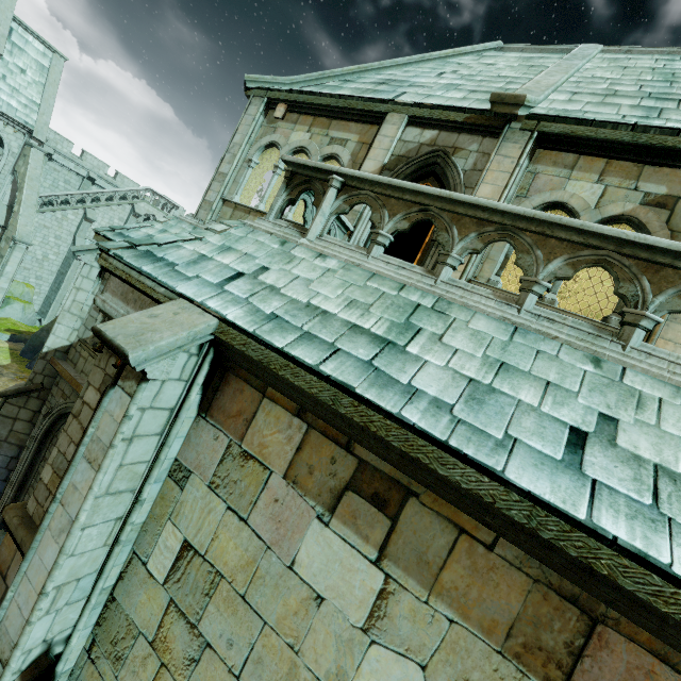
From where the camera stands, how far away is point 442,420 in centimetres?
277

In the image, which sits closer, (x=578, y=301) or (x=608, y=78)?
(x=608, y=78)

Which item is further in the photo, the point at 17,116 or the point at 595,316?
the point at 17,116

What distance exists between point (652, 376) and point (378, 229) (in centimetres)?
336

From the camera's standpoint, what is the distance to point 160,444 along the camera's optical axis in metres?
3.96

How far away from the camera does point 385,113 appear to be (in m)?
7.59

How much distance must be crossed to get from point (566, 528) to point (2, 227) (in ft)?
112

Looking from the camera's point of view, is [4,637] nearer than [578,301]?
Yes

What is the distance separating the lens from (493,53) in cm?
1104

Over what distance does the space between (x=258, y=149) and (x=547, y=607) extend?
10471 mm

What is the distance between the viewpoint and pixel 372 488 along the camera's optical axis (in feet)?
10.3

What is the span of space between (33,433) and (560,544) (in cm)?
1198

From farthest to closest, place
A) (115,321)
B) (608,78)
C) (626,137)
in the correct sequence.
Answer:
(608,78) → (626,137) → (115,321)

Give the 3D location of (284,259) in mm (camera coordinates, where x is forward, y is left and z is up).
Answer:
(4676, 767, 1118)

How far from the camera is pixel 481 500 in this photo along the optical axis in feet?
8.23

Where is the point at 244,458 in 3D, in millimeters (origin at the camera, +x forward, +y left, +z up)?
(3768, 1066, -1301)

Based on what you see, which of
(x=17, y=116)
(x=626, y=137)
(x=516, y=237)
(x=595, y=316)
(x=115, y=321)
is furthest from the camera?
(x=17, y=116)

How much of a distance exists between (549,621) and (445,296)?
116 inches

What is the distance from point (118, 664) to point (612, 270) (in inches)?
276

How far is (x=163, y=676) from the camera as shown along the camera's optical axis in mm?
3678

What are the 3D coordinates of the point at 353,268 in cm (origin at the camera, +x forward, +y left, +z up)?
(440, -17, 93)

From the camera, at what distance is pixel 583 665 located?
7.72 ft

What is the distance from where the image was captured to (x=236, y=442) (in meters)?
3.85
